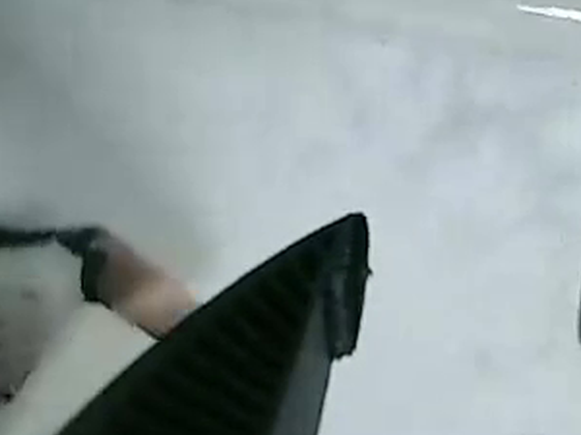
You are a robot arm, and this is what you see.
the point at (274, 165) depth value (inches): 8.4
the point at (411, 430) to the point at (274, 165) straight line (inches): 3.7
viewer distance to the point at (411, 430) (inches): 10.0
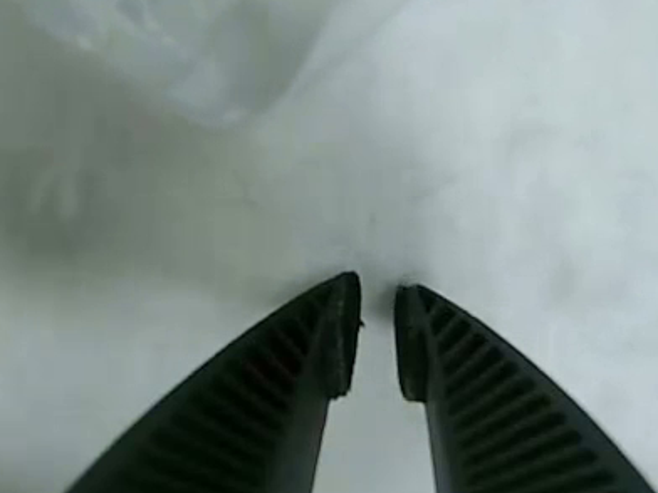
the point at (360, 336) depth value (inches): 5.6
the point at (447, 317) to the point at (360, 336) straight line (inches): 1.0
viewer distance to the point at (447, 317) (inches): 4.8
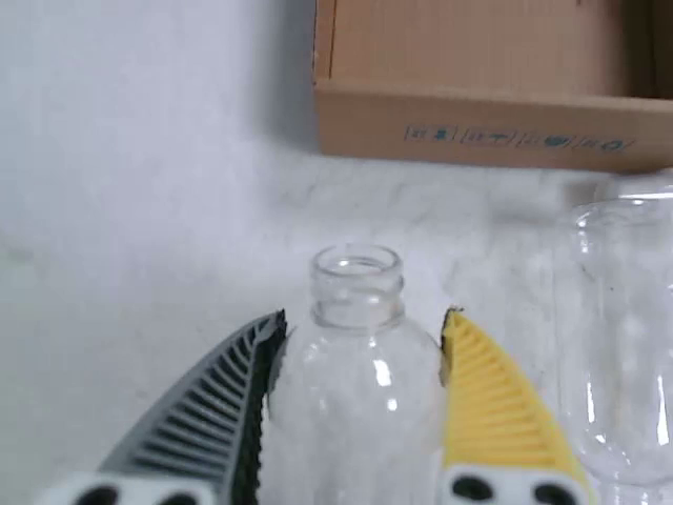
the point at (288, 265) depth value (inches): 8.5
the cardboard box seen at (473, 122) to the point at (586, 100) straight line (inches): 1.6
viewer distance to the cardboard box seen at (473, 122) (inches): 7.4
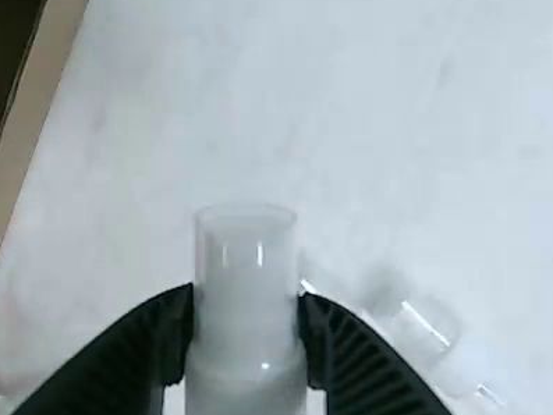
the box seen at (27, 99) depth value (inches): 7.0
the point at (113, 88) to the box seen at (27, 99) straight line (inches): 1.6
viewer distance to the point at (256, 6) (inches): 8.6
